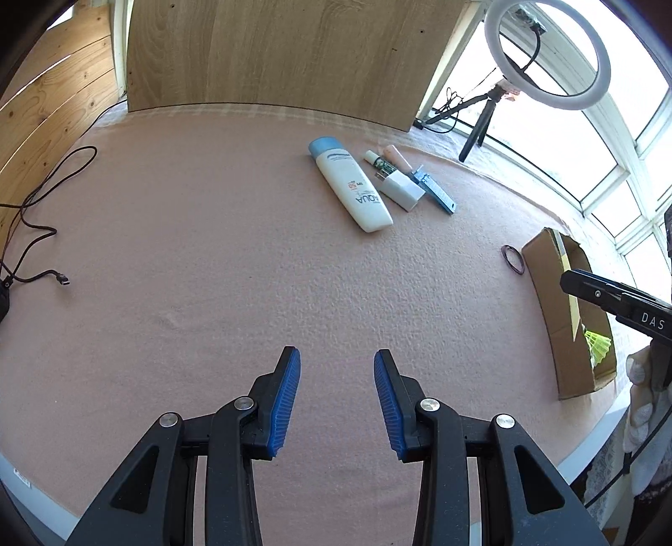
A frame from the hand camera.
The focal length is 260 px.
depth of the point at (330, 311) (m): 0.21
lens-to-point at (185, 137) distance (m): 0.27
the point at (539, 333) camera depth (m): 0.28
